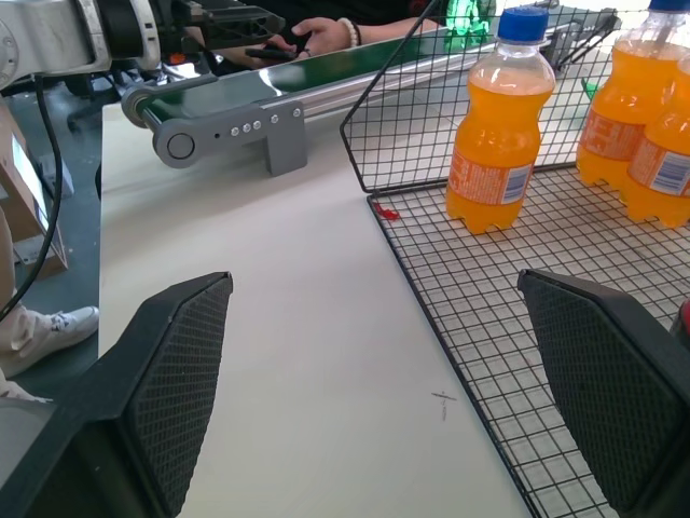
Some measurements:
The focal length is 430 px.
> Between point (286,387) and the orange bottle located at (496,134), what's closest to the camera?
Point (286,387), it seems.
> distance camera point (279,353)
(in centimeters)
Estimated at 26.2 centimeters.
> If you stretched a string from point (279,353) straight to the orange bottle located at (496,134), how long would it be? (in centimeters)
Somewhere around 20.4 centimeters.
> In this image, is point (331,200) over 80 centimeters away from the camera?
no
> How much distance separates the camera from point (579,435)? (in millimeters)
I'd estimate 78 millimeters.
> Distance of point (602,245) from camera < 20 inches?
yes
